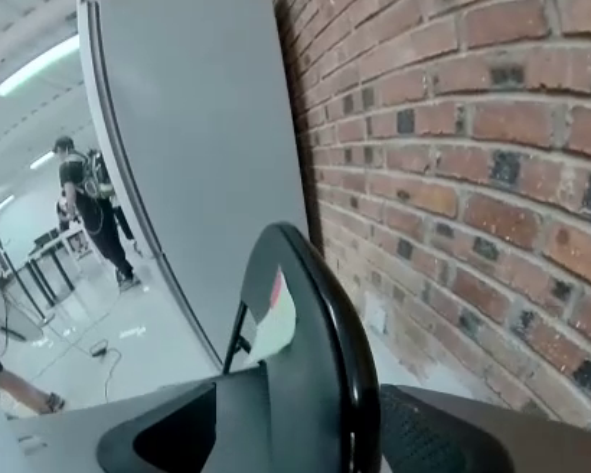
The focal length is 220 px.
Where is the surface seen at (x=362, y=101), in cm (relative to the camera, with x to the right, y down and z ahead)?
(13.5, -28.2, 41.8)

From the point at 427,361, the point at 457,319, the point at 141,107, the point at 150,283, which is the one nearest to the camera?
the point at 457,319

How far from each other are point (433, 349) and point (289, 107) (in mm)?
728

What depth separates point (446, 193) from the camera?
11.58 inches

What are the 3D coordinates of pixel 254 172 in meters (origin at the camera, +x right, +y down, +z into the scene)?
(-0.121, -0.193, 0.647)

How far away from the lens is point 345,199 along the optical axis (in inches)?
23.47

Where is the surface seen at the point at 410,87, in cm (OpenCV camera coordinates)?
(17.6, -24.2, 29.9)

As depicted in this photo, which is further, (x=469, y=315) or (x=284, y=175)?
(x=284, y=175)

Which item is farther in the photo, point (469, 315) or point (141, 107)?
point (141, 107)

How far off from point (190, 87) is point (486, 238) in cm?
72.3

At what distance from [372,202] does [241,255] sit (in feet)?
1.46

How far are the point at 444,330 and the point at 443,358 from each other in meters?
0.07

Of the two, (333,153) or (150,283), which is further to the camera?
(150,283)

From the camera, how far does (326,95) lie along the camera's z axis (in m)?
0.54

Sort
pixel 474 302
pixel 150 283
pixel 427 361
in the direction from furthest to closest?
pixel 150 283 > pixel 427 361 > pixel 474 302

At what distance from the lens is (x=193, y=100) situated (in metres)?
0.53

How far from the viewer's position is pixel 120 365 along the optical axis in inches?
39.77

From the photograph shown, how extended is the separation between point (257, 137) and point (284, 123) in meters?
0.09

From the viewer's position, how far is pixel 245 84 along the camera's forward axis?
1.844ft

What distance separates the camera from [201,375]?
900mm

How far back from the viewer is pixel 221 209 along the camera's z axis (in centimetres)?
64.6

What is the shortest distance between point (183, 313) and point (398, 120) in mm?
827

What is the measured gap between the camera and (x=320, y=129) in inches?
24.23
